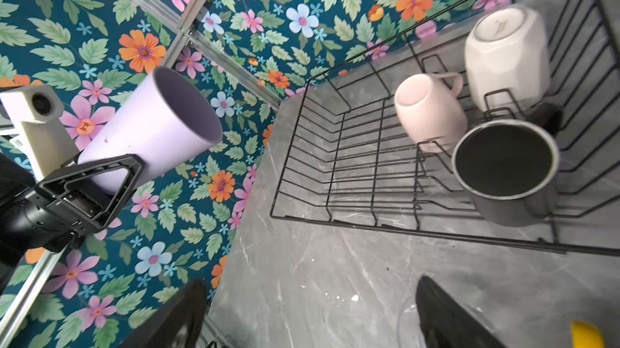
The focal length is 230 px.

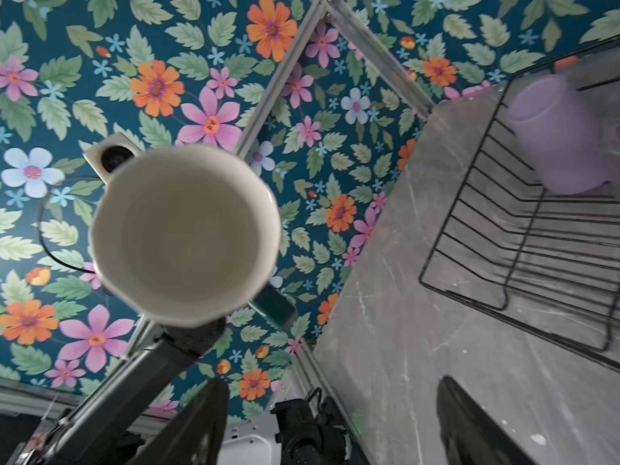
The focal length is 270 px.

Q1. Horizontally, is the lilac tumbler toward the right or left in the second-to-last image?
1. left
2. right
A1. 1.

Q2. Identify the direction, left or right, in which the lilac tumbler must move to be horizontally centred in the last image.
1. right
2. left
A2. 2.

